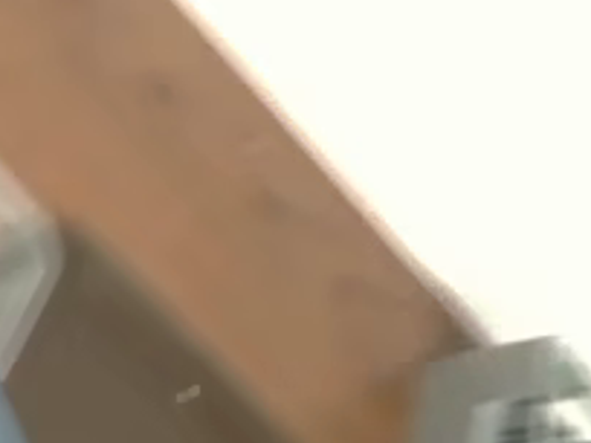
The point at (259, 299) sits 62.2 cm from the camera.
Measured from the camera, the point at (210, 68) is 67.9 cm away.
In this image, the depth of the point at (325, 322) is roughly 67.9 cm.
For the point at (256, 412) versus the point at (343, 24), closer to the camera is the point at (256, 412).
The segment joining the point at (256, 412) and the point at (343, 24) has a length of 27.4 cm.
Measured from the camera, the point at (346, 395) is 66.7 cm away.
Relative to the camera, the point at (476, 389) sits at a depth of 70.8 cm.
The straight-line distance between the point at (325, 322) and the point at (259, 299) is 7.5 cm.
